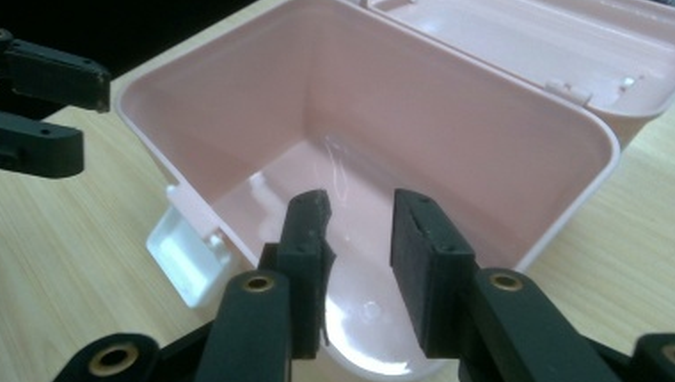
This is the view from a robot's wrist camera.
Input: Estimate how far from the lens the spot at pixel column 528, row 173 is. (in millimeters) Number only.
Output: 216
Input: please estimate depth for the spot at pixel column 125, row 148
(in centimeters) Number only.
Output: 36.4
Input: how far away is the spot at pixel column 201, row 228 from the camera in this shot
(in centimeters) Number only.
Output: 15.2
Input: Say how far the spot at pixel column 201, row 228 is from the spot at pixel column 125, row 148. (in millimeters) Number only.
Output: 266
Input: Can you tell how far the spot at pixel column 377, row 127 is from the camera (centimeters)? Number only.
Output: 30.6
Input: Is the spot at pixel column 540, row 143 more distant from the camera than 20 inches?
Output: No.
